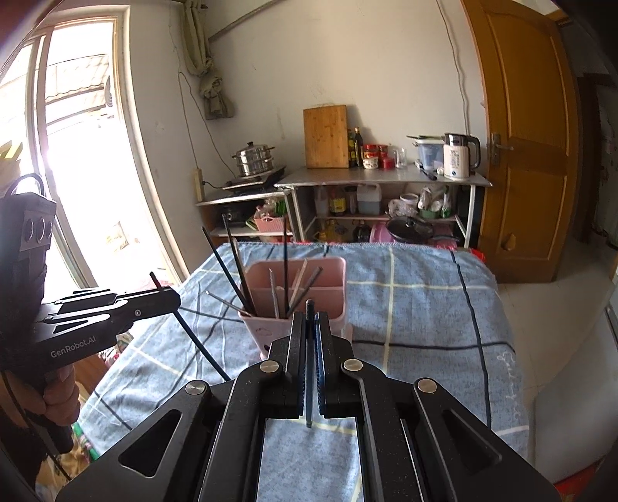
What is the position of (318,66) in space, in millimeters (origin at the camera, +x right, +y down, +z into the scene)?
(75, -1312, 1220)

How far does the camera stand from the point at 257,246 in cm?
71.4

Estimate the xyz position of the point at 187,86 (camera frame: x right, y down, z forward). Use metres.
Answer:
(-0.861, -1.247, 1.213)

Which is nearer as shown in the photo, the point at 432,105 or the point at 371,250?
the point at 371,250

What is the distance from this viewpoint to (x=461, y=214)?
1273 mm

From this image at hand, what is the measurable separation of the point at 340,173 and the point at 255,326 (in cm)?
124.1

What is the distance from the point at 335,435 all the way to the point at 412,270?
14.84 inches

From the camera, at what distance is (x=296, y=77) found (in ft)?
4.278

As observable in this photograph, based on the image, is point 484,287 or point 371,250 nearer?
point 484,287

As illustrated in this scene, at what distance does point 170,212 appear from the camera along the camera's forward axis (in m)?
1.350

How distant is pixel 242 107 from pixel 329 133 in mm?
741

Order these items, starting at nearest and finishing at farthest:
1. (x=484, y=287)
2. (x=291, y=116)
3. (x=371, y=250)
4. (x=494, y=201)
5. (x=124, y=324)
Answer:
(x=124, y=324), (x=484, y=287), (x=371, y=250), (x=494, y=201), (x=291, y=116)

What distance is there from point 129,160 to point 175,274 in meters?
0.889

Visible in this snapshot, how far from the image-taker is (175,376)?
0.348 metres

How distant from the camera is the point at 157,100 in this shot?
1041 mm

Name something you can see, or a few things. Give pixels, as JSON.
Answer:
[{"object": "window", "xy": [77, 155]}]

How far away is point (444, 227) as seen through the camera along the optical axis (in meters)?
1.348

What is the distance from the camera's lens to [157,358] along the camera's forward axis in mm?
385
